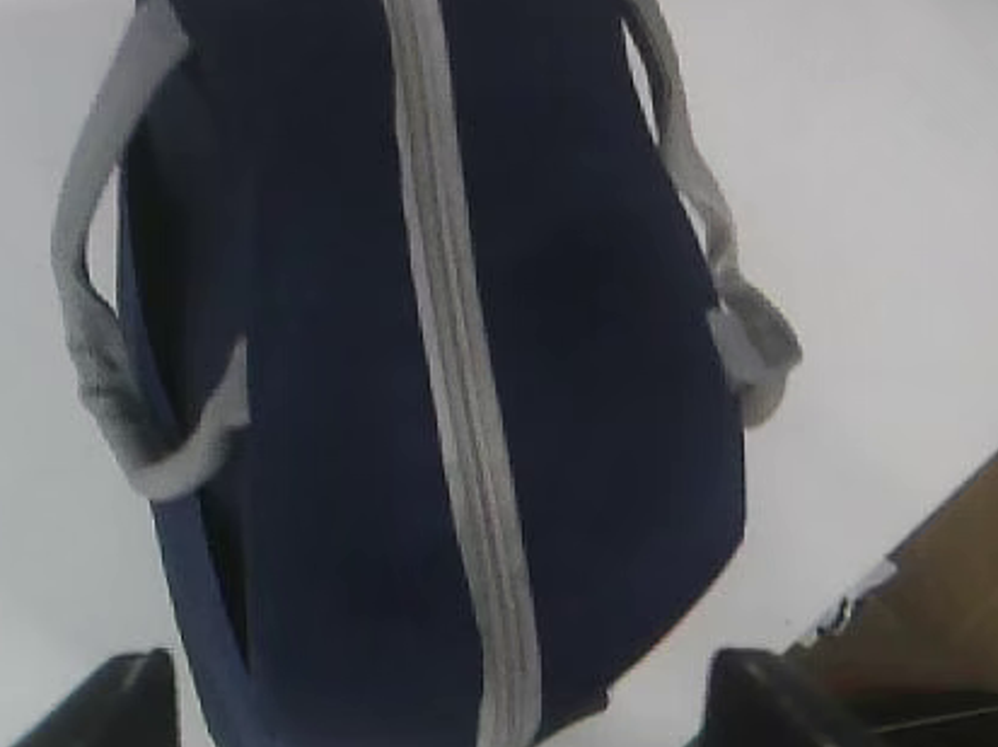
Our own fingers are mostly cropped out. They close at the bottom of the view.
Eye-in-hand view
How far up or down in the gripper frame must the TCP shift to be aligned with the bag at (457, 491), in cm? Shift 3.6 centimetres down.
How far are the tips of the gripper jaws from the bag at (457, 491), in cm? Close to 14.4 centimetres.
